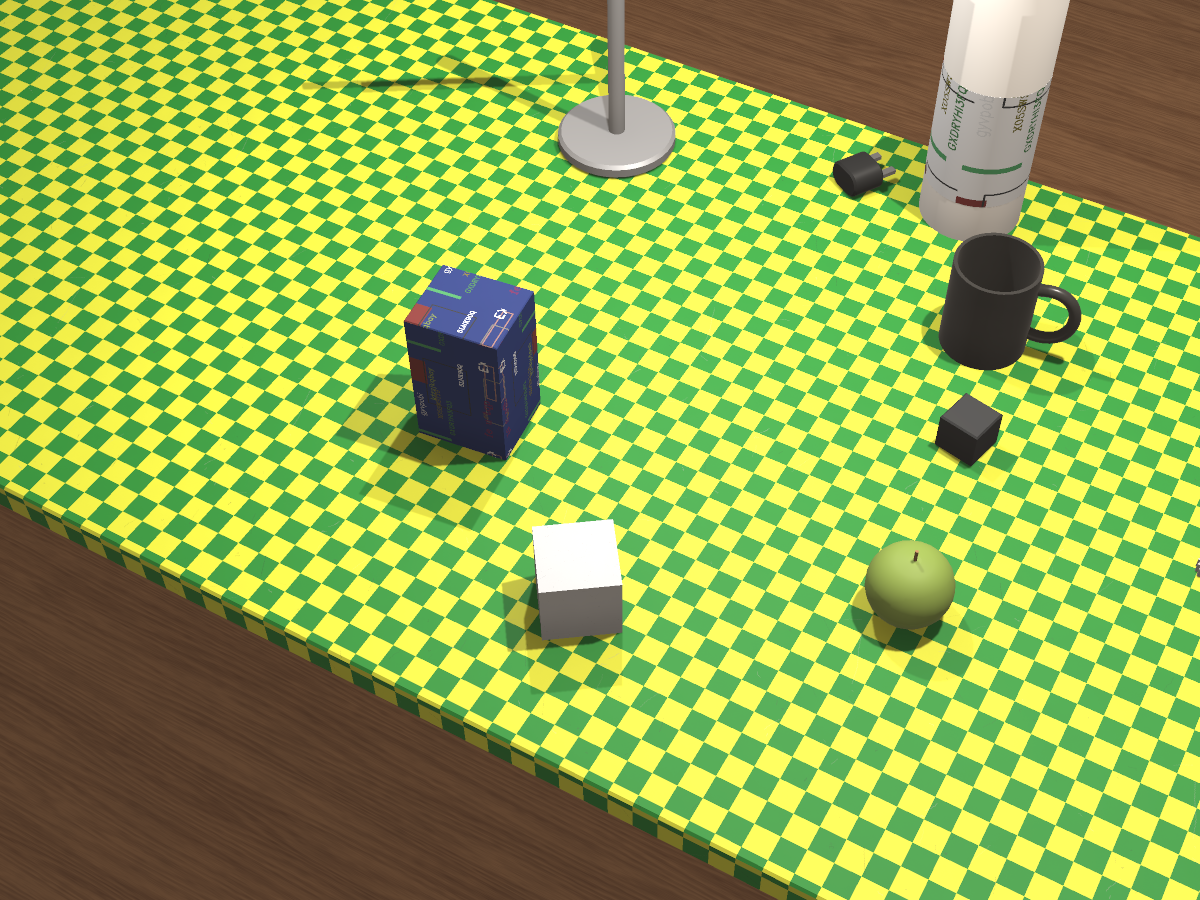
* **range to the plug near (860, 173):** 4.9 ft
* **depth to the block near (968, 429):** 4.2 ft
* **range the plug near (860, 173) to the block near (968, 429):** 1.0 ft
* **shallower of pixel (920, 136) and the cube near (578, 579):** The cube near (578, 579)
